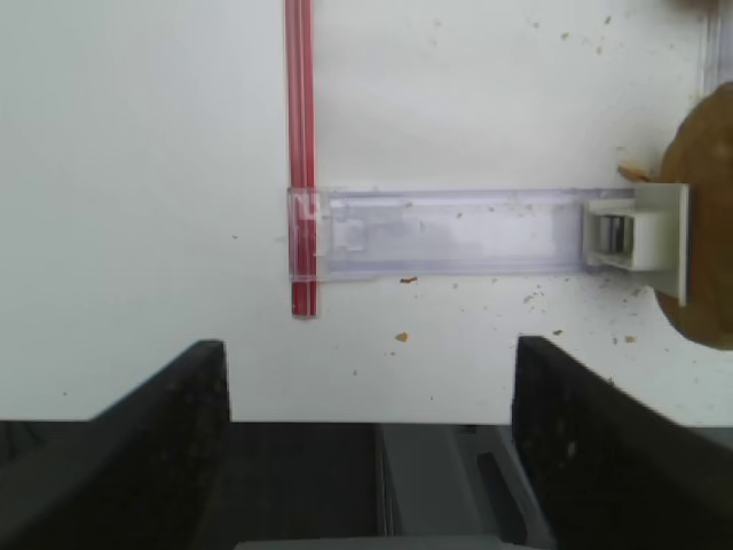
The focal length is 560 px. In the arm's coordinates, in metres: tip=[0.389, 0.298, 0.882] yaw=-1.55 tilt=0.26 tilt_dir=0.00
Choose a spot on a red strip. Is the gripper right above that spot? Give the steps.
Red strip: pixel (306, 260)
Going straight down, the gripper lands at: (366, 283)
Gap right in the image ≈ -0.025 m
Gap up in the image ≈ 0.010 m
Image right, in the arm's axes = (cos(yaw), sin(yaw)) = (cos(-1.55), sin(-1.55)) = (0.021, -1.000)
Image up, in the arm's axes = (-sin(yaw), cos(yaw)) = (1.000, 0.021)
Move = gap right × image right + gap up × image up = -0.025 × (0.021, -1.000) + 0.010 × (1.000, 0.021) = (0.009, 0.025) m
New position = tip + move = (0.389, 0.298) + (0.009, 0.025) = (0.398, 0.323) m
Length of the move = √(0.009² + 0.025²) = 0.027 m
Lined up (within 0.02 m)? 0.027 ≥ 0.02, so no
